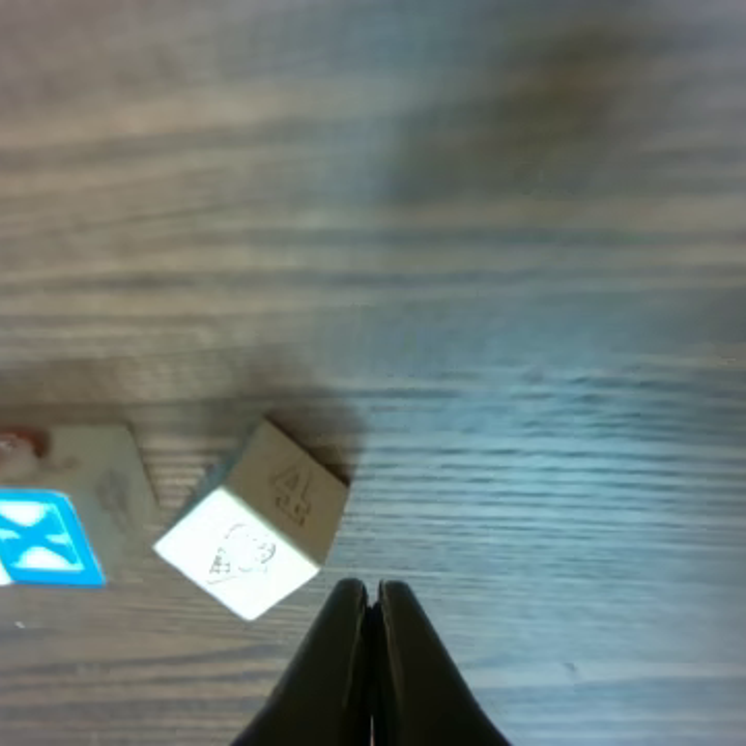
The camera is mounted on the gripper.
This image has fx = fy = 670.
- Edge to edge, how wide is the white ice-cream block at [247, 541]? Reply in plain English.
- Roughly 3.1 centimeters.
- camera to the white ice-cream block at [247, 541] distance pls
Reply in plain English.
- 15.0 centimeters or so.
